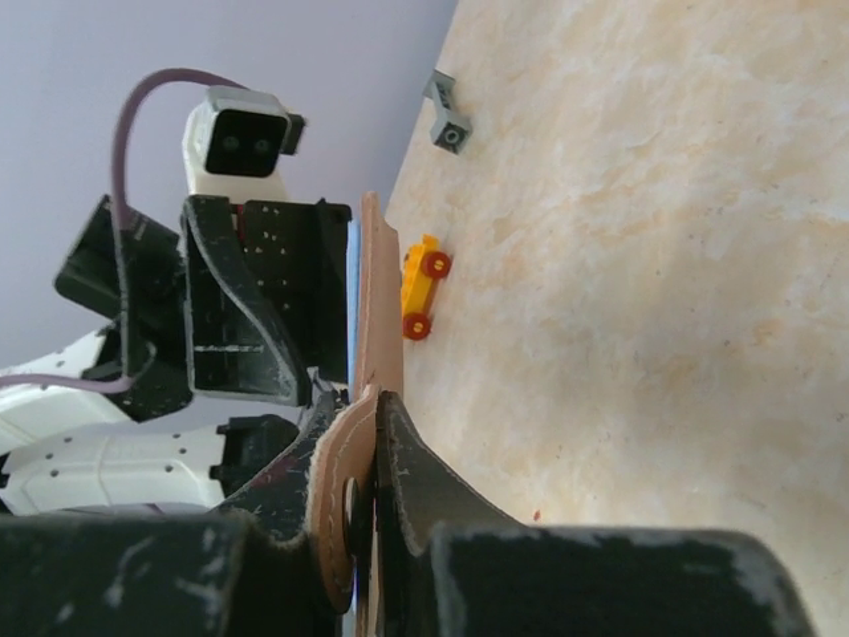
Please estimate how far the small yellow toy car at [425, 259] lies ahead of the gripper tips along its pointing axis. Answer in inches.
Approximately 13.1 in.
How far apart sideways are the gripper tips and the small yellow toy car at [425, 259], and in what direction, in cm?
I'd say 4.8 cm right.
